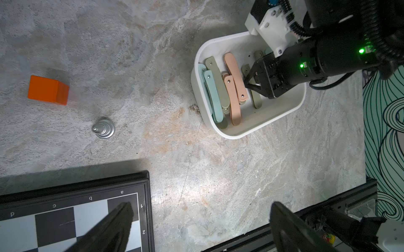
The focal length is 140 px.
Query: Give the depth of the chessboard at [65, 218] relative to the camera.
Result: 18.6 centimetres
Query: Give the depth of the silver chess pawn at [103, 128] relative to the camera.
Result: 19.9 centimetres
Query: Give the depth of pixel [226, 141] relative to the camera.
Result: 31.5 centimetres
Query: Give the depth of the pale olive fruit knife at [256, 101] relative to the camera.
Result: 33.3 centimetres
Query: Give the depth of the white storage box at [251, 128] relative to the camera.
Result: 26.0 centimetres
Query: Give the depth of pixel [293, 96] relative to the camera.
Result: 32.5 centimetres
